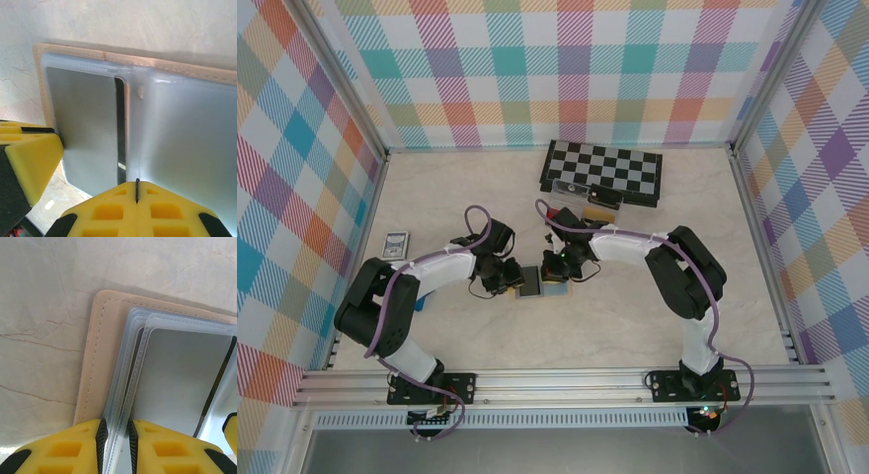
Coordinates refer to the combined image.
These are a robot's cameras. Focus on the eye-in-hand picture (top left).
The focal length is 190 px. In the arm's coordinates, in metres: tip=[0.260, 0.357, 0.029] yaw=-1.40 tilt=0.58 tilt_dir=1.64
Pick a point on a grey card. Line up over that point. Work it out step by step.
Grey card: pixel (82, 124)
Going straight down, the gripper lands at: (154, 171)
Offset right in the image ≈ -0.052 m
Offset up in the image ≈ 0.018 m
Image right, in the arm's axes = (cos(yaw), sin(yaw)) = (cos(-1.40), sin(-1.40)) = (0.170, -0.985)
Image up, in the arm's axes = (-sin(yaw), cos(yaw)) = (0.985, 0.170)
Move = offset right · image right + offset up · image up = -0.052 · (0.170, -0.985) + 0.018 · (0.985, 0.170) = (0.009, 0.054) m
Goal = tip + move = (0.260, 0.357) + (0.009, 0.054) = (0.269, 0.411) m
Distance to move = √(0.009² + 0.054²) = 0.055 m
Lined up before the move (within 0.02 m)? 0.055 ≥ 0.02, so no
